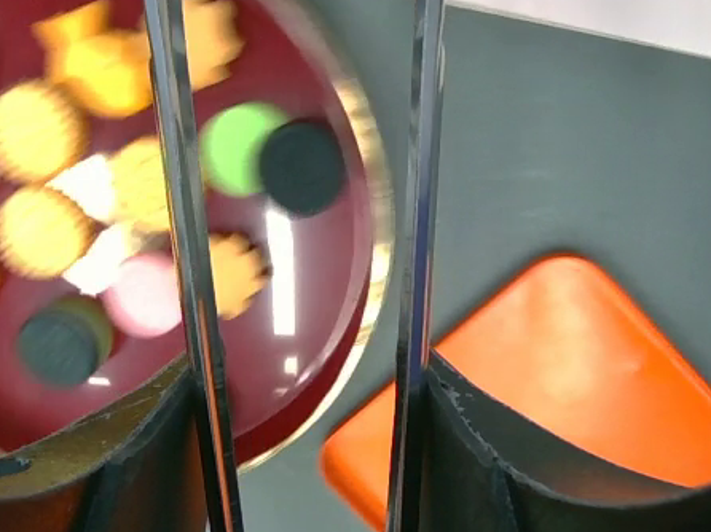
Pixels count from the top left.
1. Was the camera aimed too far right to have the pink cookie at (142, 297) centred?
yes
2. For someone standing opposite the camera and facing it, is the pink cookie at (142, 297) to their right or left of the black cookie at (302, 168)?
right
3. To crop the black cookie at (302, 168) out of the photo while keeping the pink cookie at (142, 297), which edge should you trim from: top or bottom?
top
